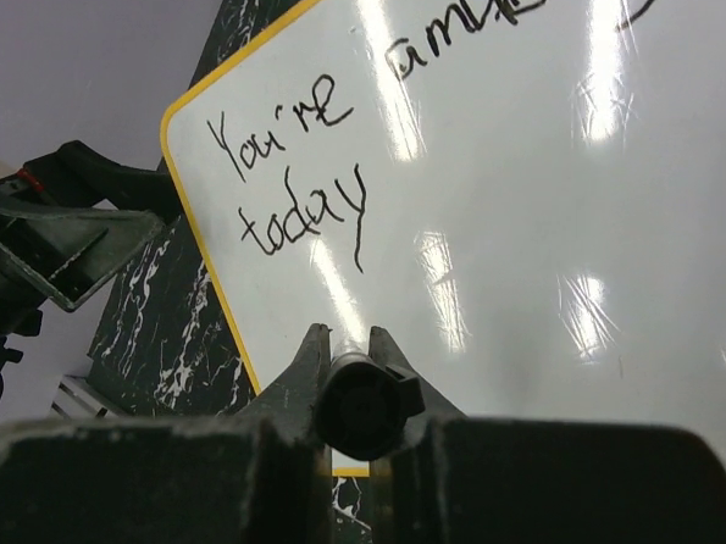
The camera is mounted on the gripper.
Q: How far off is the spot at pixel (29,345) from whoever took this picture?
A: 65.5 cm
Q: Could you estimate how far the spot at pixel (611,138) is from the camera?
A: 19.1 cm
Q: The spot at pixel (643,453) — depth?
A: 3.7 cm
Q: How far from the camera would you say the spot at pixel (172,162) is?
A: 34.0 cm
